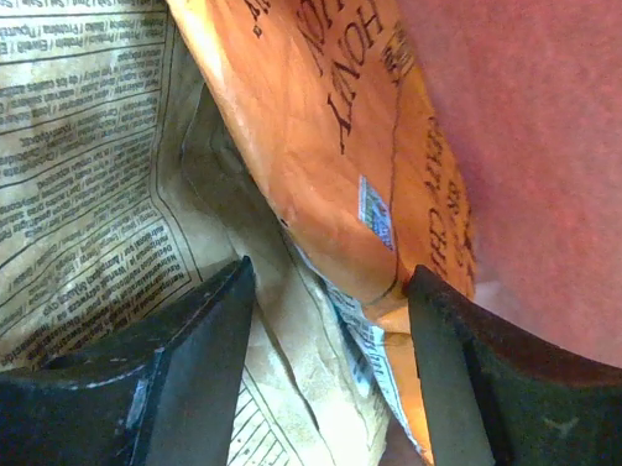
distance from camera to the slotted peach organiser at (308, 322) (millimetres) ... Not in view.
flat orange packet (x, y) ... (318, 100)
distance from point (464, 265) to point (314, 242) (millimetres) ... 115
